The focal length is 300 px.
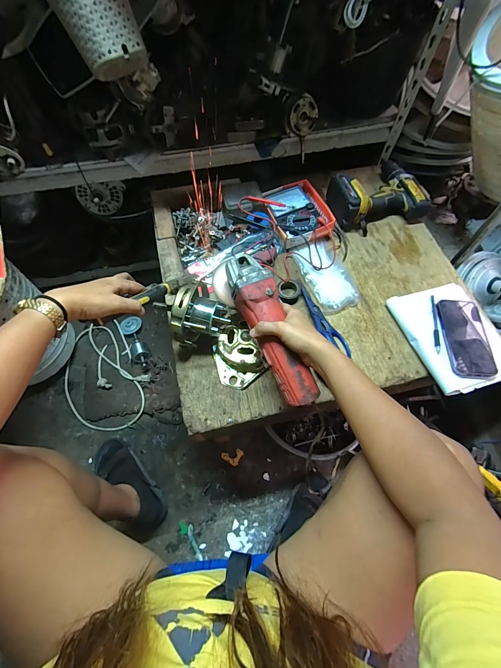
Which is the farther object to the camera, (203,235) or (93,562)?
(203,235)

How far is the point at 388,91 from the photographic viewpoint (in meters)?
0.749

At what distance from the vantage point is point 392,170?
0.782m

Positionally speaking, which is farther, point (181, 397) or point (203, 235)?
point (203, 235)

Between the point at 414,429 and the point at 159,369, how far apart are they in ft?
2.399

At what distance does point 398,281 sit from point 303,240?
231 millimetres

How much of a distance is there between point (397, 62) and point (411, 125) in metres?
0.182

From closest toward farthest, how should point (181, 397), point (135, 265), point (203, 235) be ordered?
point (181, 397)
point (203, 235)
point (135, 265)

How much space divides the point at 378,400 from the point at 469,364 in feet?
1.099

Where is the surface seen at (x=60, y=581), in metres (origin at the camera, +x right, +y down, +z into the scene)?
(-0.222, 0.290, 0.353)

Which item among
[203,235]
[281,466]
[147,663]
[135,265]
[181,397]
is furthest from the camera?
[135,265]

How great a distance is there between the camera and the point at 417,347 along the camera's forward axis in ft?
1.906

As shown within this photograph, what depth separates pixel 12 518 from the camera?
340mm

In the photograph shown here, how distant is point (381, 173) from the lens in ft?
2.681

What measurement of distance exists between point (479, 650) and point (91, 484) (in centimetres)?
52.4

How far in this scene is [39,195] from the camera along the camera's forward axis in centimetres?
79.4

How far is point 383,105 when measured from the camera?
777mm

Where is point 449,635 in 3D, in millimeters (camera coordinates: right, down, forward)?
(123, 186, 186)

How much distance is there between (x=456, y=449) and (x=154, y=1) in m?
0.872

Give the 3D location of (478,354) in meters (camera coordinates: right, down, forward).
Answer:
(0.434, 0.039, 0.573)

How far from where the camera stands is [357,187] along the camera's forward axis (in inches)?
27.53

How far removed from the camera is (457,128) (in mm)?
791
